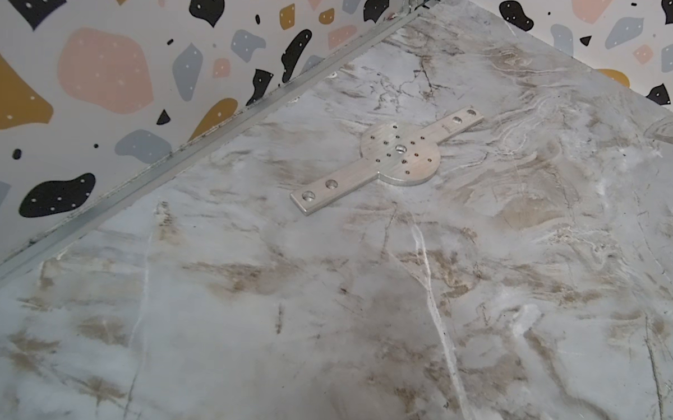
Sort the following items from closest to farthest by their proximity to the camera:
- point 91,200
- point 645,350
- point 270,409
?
point 270,409 → point 645,350 → point 91,200

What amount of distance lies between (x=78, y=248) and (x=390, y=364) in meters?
0.197

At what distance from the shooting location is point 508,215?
28.3 centimetres

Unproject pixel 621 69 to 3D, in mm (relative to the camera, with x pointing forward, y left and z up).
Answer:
(439, -347, 159)

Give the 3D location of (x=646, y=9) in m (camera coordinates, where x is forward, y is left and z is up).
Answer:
(0.400, -0.340, 0.204)

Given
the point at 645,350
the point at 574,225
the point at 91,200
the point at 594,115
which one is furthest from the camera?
the point at 594,115

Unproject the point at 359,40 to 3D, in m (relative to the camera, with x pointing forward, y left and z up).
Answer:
(0.507, -0.034, 0.192)

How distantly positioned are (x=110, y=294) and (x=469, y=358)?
0.212 meters

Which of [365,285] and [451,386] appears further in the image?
[365,285]

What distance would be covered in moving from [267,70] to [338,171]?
17.1 cm

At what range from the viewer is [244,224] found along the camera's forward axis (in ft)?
0.875

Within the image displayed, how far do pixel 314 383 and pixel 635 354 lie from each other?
0.213 m

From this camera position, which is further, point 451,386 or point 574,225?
point 574,225

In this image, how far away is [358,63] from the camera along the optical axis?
39.1 cm

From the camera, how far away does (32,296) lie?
0.232m

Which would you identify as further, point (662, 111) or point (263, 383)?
point (662, 111)

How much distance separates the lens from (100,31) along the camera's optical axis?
0.948 ft

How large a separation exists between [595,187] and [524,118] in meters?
0.093

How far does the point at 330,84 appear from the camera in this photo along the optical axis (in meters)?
0.367

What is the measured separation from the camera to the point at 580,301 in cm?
23.8

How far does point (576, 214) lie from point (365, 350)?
21.0cm

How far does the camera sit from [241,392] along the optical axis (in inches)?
7.85

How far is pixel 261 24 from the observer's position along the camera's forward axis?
1.265 ft
